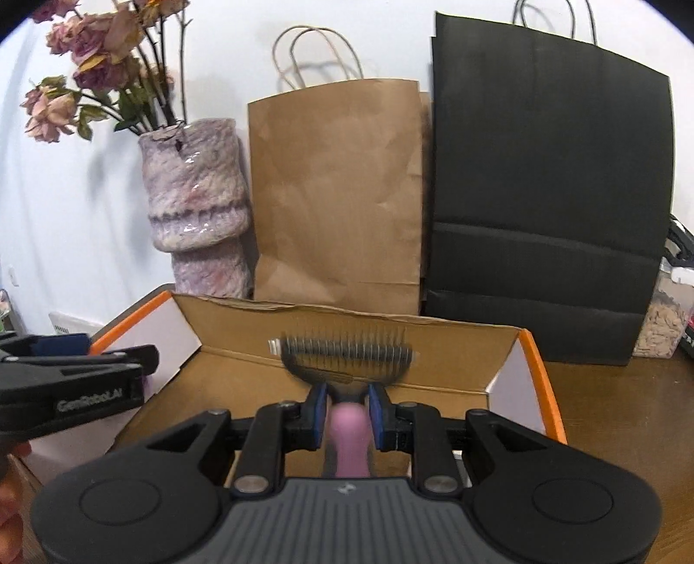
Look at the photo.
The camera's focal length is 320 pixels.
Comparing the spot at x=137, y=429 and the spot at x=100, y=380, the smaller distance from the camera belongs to the spot at x=100, y=380.
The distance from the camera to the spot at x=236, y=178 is 343 millimetres.
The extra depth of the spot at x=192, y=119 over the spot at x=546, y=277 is 111 millimetres.
